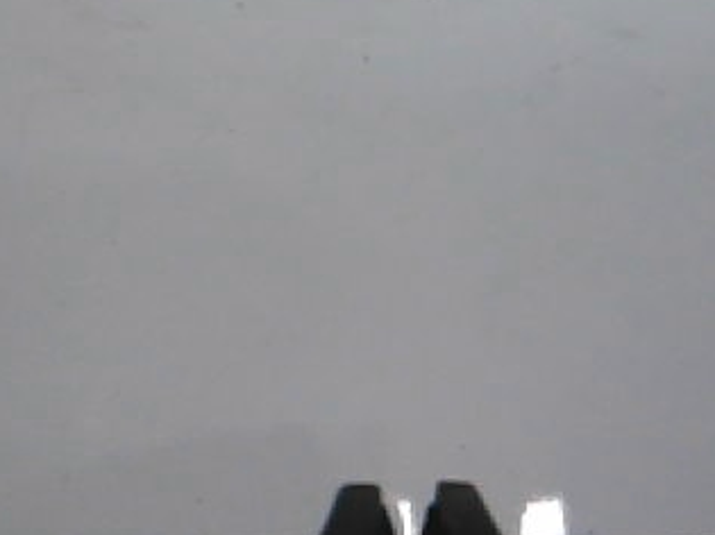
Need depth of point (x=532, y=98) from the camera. Somewhere near 19.1 cm.
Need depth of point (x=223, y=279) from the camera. Somewhere near 18.4 cm.
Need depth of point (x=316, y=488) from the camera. Somewhere near 17.7 cm.
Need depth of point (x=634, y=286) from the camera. Somewhere near 18.7 cm.
